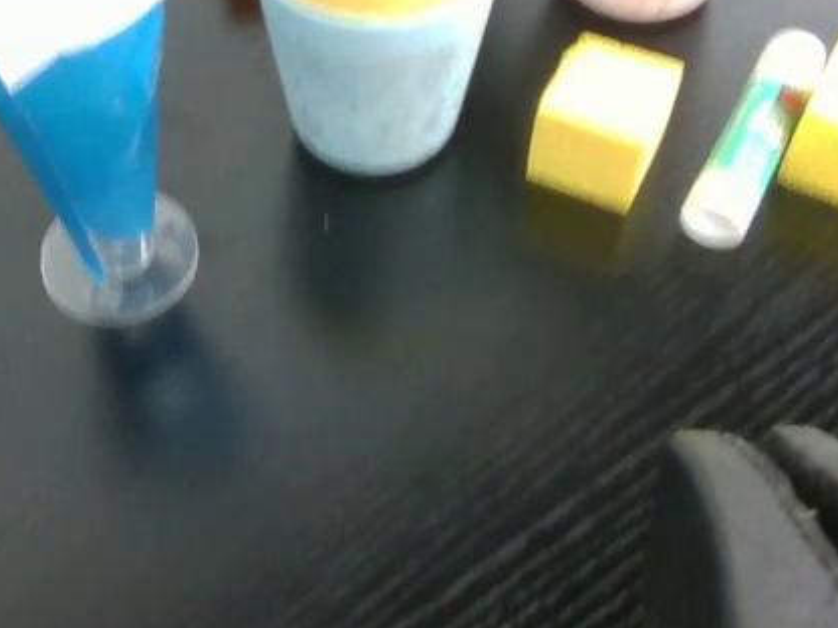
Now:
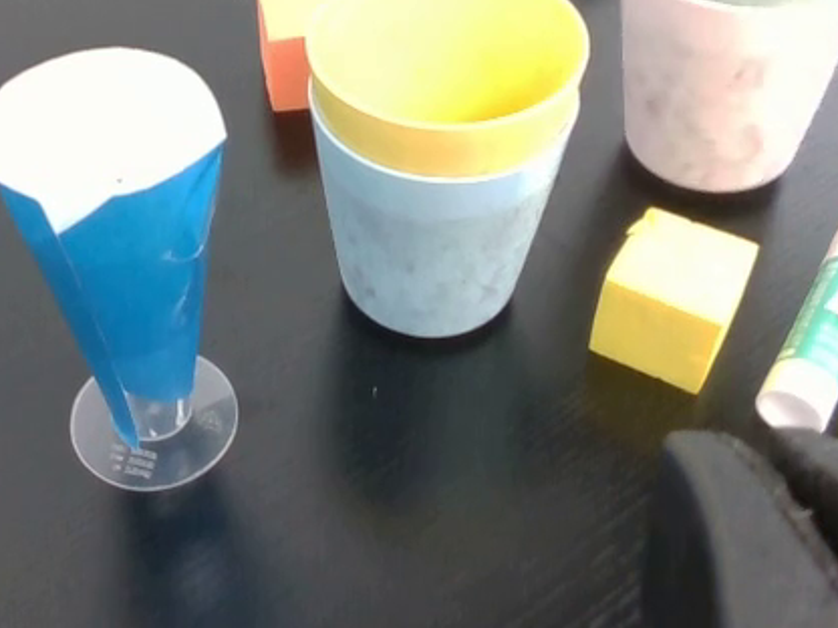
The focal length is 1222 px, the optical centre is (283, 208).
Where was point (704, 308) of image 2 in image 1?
[632, 131]
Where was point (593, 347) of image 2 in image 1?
[528, 175]
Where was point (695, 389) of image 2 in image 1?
[625, 208]
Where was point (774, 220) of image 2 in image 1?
[702, 39]
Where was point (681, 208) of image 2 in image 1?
[614, 33]
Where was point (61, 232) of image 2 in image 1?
[14, 89]
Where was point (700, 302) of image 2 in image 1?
[628, 125]
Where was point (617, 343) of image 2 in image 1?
[550, 170]
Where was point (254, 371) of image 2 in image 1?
[213, 209]
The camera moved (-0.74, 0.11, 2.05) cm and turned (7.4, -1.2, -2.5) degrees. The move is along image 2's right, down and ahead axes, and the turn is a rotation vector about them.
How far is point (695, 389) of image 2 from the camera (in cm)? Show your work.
Same point in image 1: (625, 208)
Lens distortion: small
With the camera's turn undone = (625, 208) rotated by (-7.4, 1.2, 2.5) degrees = (652, 383)
Disparity in x = 652 - 695 = -43 px
Pixels from centre = 652 - 283 = 369 px
Depth = (focal length × move right - pixels from centre × move ahead) / disparity = (1222 × (-0.74) - 369 × 2.05) / (-43) = (-904.28 - 756.45) / (-43) = -1660.73 / (-43) = 38.6 cm
